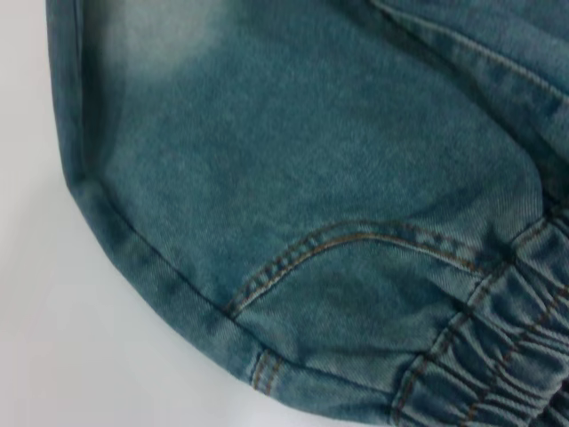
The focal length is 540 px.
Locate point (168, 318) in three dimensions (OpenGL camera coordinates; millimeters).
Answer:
(-69, -58, -303)

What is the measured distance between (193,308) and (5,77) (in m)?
0.20

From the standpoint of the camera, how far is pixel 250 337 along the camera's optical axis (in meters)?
0.29

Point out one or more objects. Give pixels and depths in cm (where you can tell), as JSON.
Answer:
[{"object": "elastic band", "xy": [498, 357]}, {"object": "pocket stitching", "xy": [352, 236], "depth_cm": 28.6}]

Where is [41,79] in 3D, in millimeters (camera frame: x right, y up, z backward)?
(-157, 85, -342)

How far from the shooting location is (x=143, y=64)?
32.9cm

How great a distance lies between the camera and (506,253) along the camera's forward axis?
25.4 centimetres

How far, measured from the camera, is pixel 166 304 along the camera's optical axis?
306 millimetres

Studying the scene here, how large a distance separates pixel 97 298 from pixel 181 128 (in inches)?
4.32

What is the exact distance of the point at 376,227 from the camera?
282 mm

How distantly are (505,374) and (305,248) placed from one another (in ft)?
0.38

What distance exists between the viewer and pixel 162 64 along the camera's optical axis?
1.067 ft

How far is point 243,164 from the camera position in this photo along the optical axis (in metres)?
0.31

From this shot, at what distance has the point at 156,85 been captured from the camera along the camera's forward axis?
32.6cm

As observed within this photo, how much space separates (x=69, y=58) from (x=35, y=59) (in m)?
0.03
